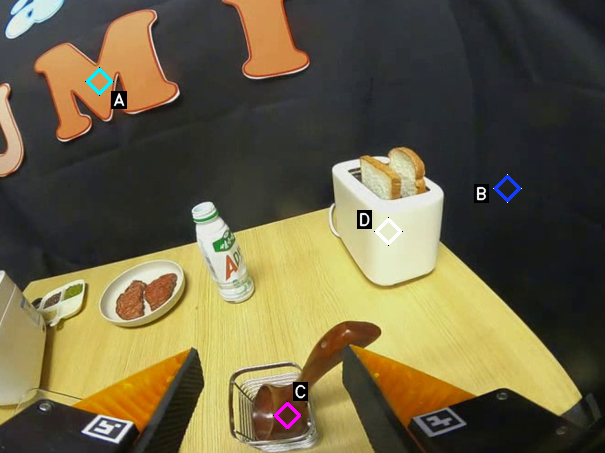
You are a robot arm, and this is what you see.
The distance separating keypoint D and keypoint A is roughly 726 millimeters.
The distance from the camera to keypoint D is 390 millimeters.
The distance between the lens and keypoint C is 213 millimeters.
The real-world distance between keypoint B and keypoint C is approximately 823 millimeters.
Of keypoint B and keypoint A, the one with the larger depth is keypoint B.
